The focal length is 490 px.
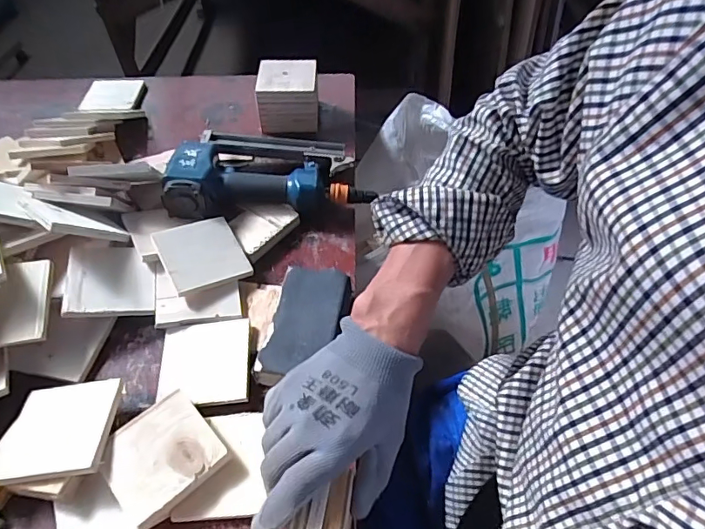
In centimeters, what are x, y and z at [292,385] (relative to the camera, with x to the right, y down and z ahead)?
(-4.6, 9.1, 37.1)

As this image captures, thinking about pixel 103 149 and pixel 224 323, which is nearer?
pixel 224 323

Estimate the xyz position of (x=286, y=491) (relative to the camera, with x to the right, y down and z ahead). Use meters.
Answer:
(-0.045, 0.156, 0.337)

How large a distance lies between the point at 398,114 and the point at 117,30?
1121mm

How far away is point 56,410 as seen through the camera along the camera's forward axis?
459 mm

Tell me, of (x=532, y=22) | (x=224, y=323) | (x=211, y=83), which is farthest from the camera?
(x=532, y=22)

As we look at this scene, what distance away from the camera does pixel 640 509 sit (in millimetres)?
249

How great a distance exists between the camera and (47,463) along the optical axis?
16.50 inches

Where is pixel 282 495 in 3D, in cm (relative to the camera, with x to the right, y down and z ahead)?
(-4.8, 15.9, 33.8)

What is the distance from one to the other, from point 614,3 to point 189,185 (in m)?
0.46

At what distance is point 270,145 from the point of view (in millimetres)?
701

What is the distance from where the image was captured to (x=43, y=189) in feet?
1.86

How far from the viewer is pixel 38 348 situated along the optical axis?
50.8 centimetres

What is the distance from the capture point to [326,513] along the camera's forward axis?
1.135ft

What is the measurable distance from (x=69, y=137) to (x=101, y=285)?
26.9cm

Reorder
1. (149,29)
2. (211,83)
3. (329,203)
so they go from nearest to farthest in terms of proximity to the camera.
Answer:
(329,203)
(211,83)
(149,29)

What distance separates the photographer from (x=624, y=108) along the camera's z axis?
0.856 feet

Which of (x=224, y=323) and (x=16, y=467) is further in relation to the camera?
(x=224, y=323)

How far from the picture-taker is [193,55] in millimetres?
2439

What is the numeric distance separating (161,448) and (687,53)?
18.27 inches

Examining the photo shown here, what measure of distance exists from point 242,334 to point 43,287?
8.29 inches

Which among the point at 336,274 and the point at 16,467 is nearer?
the point at 16,467
